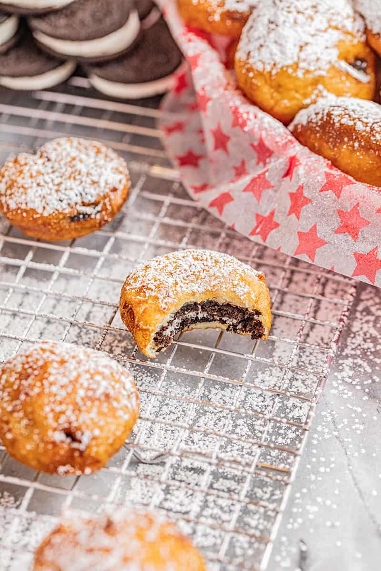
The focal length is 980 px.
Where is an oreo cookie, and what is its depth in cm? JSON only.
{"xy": [140, 66], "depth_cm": 47.1}
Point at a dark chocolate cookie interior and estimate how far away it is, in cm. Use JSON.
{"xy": [209, 316], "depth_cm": 38.8}
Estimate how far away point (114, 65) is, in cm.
47.0
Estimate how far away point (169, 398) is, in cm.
36.7
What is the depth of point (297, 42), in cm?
41.0
